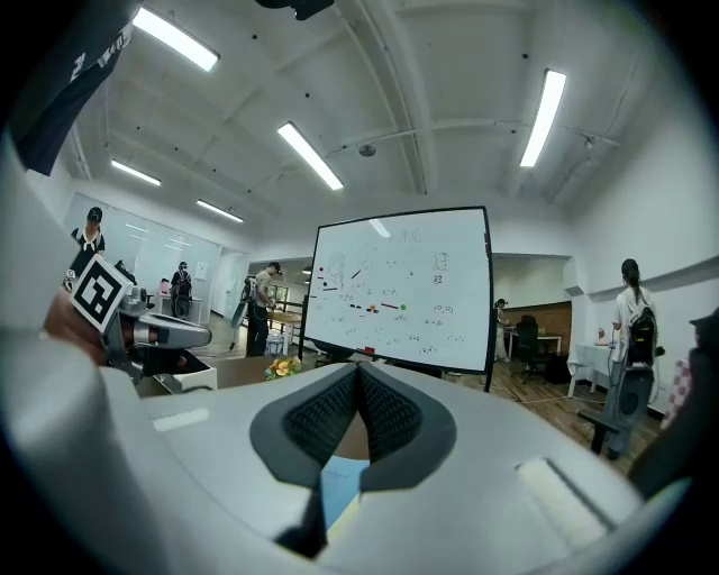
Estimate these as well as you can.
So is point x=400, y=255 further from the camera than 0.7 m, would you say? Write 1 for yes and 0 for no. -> 1
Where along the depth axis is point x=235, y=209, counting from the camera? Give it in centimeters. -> The camera is 436.1 cm from point x=235, y=209.
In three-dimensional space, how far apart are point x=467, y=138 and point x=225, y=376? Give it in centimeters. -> Estimated: 338.4 cm.
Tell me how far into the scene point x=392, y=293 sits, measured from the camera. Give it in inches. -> Estimated at 38.3 in.
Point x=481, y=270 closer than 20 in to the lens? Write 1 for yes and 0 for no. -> 0
